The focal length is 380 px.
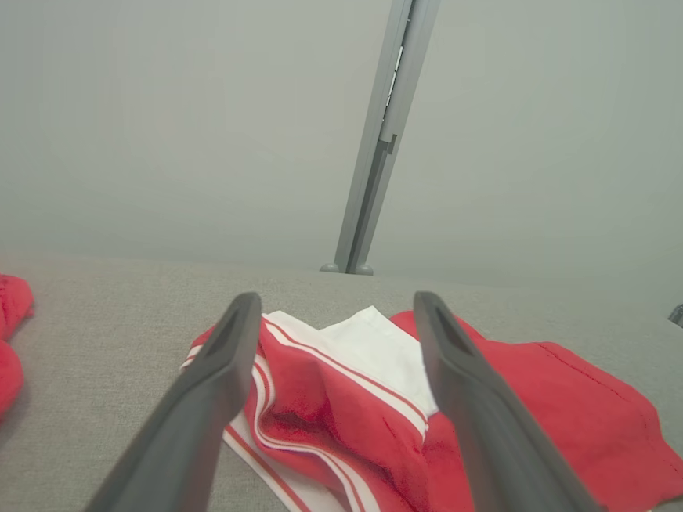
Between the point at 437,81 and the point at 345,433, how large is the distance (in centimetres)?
60.8

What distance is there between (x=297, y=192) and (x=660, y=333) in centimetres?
55.5

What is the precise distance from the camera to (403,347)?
0.276 metres

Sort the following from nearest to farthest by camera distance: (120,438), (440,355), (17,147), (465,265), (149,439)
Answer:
(149,439)
(440,355)
(120,438)
(17,147)
(465,265)

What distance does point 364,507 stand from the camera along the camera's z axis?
0.172 meters

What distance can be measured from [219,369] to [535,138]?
0.782 m

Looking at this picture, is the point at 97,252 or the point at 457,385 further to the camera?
the point at 97,252

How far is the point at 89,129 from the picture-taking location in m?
0.538

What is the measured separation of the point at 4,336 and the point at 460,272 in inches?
28.86

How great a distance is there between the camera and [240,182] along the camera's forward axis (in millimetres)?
621

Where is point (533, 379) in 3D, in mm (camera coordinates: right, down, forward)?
(146, 94, 282)

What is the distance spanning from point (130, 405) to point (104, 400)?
0.015 m

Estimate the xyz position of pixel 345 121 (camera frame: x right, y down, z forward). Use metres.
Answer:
(0.006, -0.215, 0.625)

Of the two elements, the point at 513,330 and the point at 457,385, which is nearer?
the point at 457,385

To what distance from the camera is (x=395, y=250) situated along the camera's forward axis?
752 mm

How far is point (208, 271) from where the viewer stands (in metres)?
0.384

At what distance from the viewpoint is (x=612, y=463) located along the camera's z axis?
236 mm

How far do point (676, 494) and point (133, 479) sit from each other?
322 mm

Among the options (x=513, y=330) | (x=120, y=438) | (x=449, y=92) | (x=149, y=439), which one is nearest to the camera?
(x=149, y=439)

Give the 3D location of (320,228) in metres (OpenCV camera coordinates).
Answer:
(-0.037, -0.048, 0.690)

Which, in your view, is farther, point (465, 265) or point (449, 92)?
point (465, 265)

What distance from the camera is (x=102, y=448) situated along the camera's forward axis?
187 millimetres

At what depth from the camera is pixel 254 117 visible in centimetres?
58.7
